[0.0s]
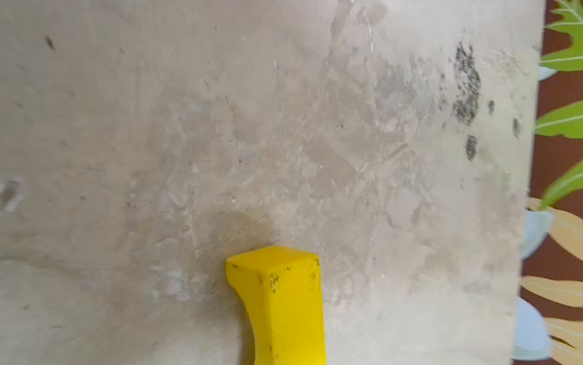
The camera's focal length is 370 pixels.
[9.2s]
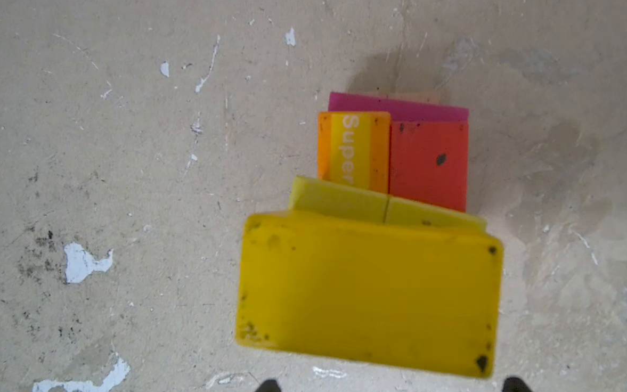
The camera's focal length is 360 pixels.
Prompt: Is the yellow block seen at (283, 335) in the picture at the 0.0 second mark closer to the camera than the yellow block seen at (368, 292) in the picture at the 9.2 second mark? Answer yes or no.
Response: no

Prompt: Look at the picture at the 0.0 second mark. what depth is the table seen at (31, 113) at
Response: 10.7 cm

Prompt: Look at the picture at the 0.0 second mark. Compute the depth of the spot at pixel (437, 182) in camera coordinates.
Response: 26.9 cm

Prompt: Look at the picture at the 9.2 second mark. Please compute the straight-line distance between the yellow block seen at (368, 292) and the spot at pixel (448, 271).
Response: 1.8 cm

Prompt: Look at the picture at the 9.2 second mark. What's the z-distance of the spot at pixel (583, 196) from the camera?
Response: 14.9 cm

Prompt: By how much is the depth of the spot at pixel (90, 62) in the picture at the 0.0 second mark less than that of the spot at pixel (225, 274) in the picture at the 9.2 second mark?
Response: 8.7 cm

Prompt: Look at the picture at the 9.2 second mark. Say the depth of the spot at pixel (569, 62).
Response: 15.1 cm

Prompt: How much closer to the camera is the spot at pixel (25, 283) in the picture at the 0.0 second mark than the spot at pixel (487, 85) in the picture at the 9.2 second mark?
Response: 5.9 cm

